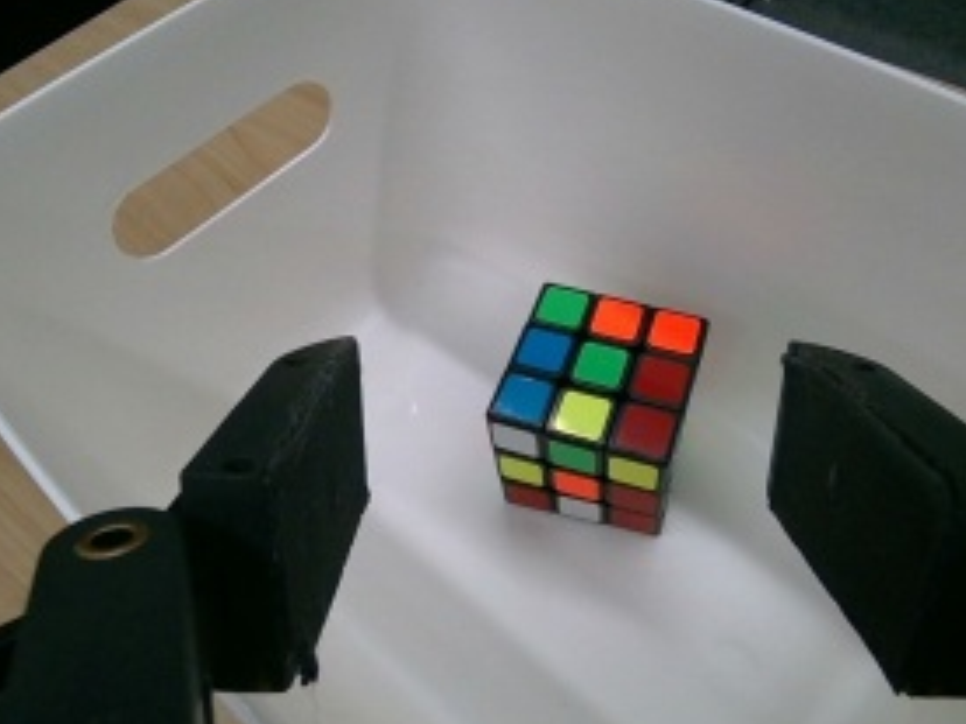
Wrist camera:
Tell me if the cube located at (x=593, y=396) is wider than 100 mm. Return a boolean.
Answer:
false
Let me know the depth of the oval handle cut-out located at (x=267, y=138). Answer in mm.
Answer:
396 mm
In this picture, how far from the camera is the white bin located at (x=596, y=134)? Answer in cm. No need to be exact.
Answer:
24 cm
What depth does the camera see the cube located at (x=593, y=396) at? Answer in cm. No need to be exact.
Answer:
23 cm
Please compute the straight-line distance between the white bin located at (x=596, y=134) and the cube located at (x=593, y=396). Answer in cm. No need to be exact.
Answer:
9 cm
